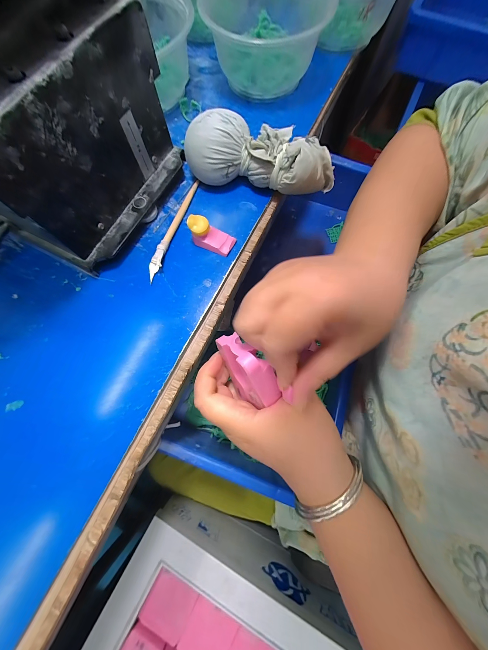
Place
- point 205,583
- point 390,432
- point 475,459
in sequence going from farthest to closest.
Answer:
point 205,583, point 390,432, point 475,459

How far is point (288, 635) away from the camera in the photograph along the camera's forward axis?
0.847ft

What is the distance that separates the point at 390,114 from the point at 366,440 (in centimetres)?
73.4

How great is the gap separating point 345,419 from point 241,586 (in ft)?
0.769

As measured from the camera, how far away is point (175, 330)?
0.648 feet

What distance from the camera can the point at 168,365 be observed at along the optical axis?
190 mm

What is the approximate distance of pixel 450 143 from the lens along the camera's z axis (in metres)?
0.187

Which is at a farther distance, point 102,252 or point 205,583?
point 205,583

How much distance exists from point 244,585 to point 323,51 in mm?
666

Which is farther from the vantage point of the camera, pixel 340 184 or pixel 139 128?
pixel 340 184

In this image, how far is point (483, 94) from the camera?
6.92 inches

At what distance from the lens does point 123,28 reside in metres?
0.147

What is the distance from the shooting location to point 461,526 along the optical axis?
0.416 ft

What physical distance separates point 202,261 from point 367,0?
33.6cm

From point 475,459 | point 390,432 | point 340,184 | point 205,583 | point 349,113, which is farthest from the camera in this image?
point 349,113

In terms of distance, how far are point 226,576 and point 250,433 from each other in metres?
0.261

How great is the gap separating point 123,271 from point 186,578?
1.199ft

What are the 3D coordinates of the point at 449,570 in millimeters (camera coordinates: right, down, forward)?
(116, 139, 128)

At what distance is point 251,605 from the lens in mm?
265

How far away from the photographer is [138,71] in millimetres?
166

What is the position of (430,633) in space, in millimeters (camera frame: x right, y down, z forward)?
(114, 189, 139)

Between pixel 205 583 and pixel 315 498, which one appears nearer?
pixel 315 498

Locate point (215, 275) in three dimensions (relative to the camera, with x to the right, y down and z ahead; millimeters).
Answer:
(-26, -46, 212)
